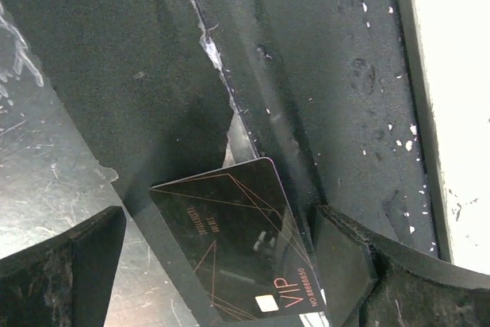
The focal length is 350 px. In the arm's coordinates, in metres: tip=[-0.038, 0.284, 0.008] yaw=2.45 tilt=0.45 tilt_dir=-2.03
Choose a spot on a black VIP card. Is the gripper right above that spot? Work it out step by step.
Black VIP card: pixel (223, 207)
Spot straight below the gripper: (218, 212)
Gap right in the picture ~ 0.003 m
Gap up in the picture ~ 0.005 m
Picture right, in the arm's axes = (cos(yaw), sin(yaw)) = (cos(2.45), sin(2.45)) = (-0.770, 0.638)
Picture up, in the arm's axes = (-sin(yaw), cos(yaw)) = (-0.638, -0.770)
Move = gap right * picture right + gap up * picture up = 0.003 * (-0.770, 0.638) + 0.005 * (-0.638, -0.770) = (-0.005, -0.002) m
Goal = tip + move = (-0.038, 0.284) + (-0.005, -0.002) = (-0.043, 0.282) m
Distance to move = sqrt((-0.005)**2 + (-0.002)**2) = 0.005 m
Lined up (within 0.02 m)? 0.005 < 0.02, so yes
